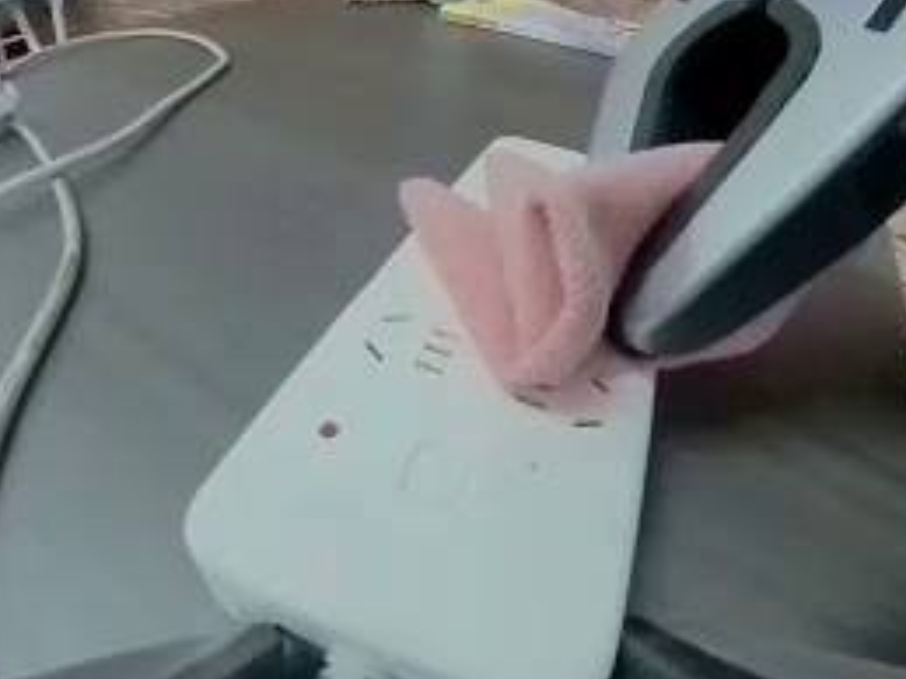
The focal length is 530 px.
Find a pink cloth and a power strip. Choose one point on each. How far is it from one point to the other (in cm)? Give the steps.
Pink cloth: pixel (529, 267), depth: about 11.0 cm
Power strip: pixel (404, 512), depth: about 9.8 cm
Offset across the image: about 5.5 cm
Depth offset = 11.0 - 9.8 = 1.2 cm
Straight-line distance = sqrt(offset across the image^2 + depth offset^2) = sqrt(5.5^2 + 1.2^2) = 5.6 cm
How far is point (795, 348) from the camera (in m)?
0.196
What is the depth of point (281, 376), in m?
0.158
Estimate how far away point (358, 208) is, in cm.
23.5
